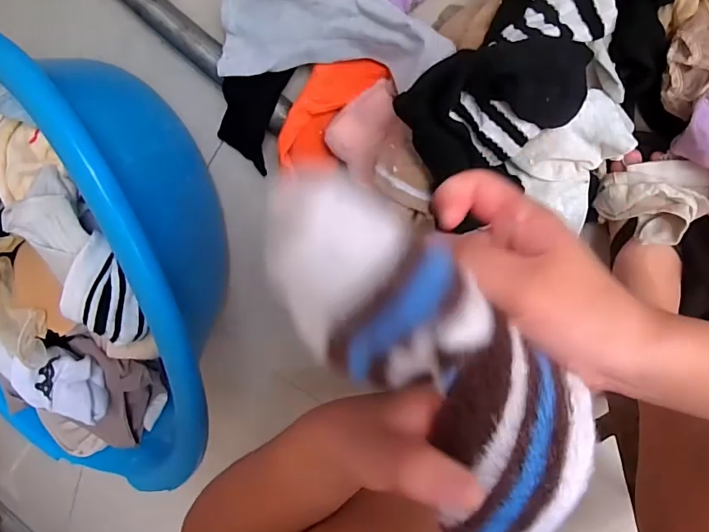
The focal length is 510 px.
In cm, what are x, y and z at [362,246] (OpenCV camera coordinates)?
(0.2, -0.6, 15.9)

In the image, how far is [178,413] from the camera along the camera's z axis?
0.392 metres

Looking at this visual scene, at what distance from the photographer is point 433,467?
0.159 m

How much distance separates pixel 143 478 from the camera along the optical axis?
1.585 ft

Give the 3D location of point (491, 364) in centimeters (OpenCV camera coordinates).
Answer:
(4.9, 3.7, 18.1)

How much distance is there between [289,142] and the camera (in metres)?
0.440

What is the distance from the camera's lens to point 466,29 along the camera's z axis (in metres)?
0.350

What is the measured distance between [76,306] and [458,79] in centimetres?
31.5

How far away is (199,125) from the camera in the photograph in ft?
1.632

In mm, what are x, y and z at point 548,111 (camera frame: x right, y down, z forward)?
(129, -106, 313)

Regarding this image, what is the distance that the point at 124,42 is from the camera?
44.4 cm

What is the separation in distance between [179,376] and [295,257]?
0.828 ft

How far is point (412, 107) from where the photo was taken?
1.067ft

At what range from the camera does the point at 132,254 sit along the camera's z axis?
1.054 feet
